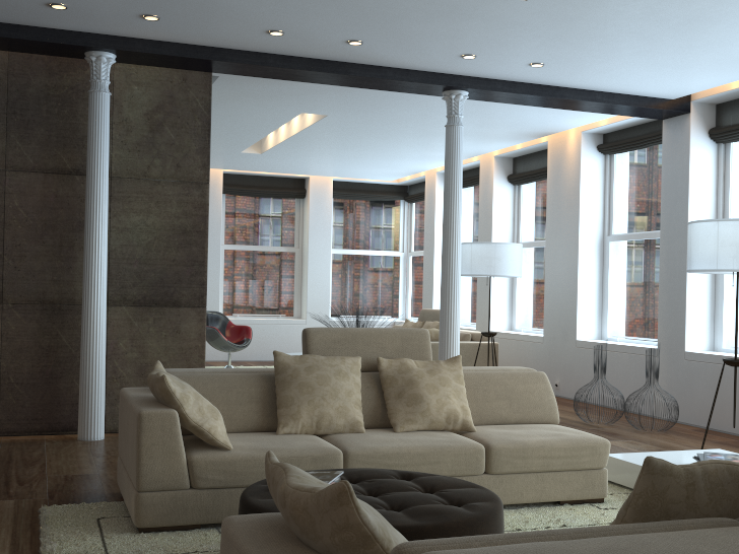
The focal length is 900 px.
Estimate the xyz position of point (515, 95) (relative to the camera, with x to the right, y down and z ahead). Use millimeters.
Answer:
(1267, -1575, 7870)

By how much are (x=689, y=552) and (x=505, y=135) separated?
358 inches

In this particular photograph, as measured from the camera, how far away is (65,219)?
6.90m

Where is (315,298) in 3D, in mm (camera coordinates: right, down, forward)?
(-886, 357, 14664)

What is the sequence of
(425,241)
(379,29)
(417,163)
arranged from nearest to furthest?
(379,29)
(417,163)
(425,241)

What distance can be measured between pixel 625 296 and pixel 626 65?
3319 mm

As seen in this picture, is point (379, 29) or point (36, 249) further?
point (36, 249)

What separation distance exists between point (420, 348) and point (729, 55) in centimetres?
349

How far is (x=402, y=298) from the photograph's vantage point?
15540 millimetres

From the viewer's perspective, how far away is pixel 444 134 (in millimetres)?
10438

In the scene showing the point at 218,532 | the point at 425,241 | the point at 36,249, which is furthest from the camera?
the point at 425,241

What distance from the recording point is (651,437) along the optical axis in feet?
24.6

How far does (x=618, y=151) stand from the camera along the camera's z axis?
32.4 ft

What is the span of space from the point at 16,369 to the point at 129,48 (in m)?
2.56

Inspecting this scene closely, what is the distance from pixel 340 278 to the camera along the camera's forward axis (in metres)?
15.2

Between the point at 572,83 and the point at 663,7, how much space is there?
209cm

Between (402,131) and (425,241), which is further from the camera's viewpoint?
(425,241)

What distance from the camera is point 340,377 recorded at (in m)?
4.93

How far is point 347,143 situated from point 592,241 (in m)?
3.24

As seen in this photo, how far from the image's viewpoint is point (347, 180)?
14.9m

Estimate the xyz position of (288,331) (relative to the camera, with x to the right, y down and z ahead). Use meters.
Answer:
(-1.30, 0.88, 14.50)

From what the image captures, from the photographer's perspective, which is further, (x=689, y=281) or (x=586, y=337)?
(x=586, y=337)

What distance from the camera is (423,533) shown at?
3.10 metres
